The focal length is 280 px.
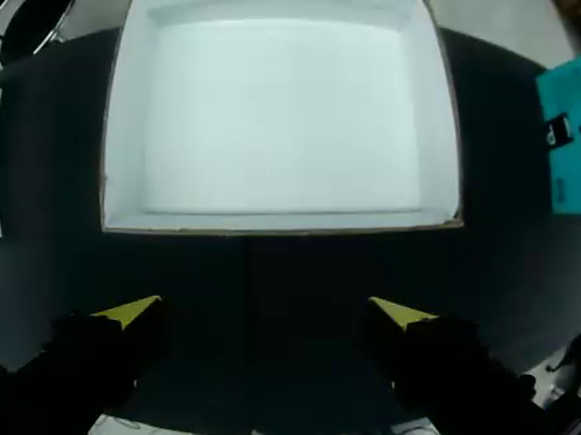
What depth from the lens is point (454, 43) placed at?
35.5 centimetres

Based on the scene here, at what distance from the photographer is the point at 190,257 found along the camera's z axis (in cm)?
34.6

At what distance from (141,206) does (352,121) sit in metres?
0.295

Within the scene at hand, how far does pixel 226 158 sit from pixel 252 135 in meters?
0.043

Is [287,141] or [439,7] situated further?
[439,7]

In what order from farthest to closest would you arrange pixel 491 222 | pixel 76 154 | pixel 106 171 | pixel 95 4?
pixel 95 4, pixel 491 222, pixel 76 154, pixel 106 171

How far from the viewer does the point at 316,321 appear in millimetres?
365

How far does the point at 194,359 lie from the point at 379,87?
18.35 inches

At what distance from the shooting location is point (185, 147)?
13.20 inches

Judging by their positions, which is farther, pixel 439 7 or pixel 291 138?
pixel 439 7

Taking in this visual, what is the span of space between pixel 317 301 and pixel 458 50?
465 mm

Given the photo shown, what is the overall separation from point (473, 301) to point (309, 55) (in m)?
0.459

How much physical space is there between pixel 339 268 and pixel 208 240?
17.2 centimetres

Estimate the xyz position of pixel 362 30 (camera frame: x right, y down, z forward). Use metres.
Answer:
(0.112, -0.273, 0.341)

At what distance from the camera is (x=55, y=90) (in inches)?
12.18

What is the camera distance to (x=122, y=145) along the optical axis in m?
0.262

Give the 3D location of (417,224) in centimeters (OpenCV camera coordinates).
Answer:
(12.5, 0.8, 25.9)

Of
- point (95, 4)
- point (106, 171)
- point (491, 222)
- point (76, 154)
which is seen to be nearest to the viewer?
point (106, 171)

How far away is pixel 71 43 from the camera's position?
30.4 centimetres

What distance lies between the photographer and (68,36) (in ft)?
1.770

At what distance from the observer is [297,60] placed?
1.112 ft

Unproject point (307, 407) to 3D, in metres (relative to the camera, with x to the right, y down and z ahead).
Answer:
(0.032, 0.303, 0.376)

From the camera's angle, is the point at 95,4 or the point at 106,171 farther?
the point at 95,4
